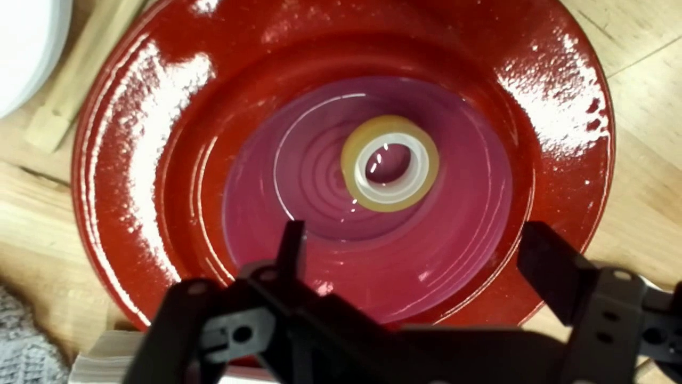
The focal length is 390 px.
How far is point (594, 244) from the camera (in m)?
0.249
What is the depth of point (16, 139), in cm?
17.8
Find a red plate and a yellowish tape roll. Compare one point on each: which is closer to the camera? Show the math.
Red plate: pixel (216, 59), depth ≈ 15.3 cm
Yellowish tape roll: pixel (391, 196), depth ≈ 19.1 cm
Depths: 15.3 < 19.1
Closer to the camera: red plate
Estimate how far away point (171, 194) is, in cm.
18.4
